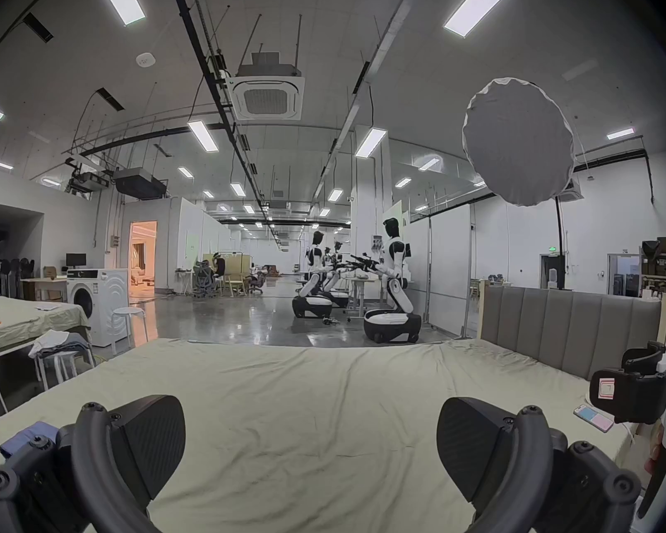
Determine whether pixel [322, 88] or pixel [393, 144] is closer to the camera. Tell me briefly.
Pixel [322, 88] is closest.
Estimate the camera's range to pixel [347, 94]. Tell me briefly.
16.2 ft from the camera.
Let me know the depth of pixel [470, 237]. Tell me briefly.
About 8.9 ft from the camera.
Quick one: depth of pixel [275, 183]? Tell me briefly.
It's 29.9 ft away.
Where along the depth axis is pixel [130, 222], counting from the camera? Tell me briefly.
The camera is 18.8 ft from pixel [130, 222].
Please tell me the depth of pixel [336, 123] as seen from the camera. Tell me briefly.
Roughly 20.7 ft from the viewpoint.
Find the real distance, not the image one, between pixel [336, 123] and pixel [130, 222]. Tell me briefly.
Best guess: 23.9 ft.
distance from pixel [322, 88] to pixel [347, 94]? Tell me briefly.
Just about 2.1 ft.
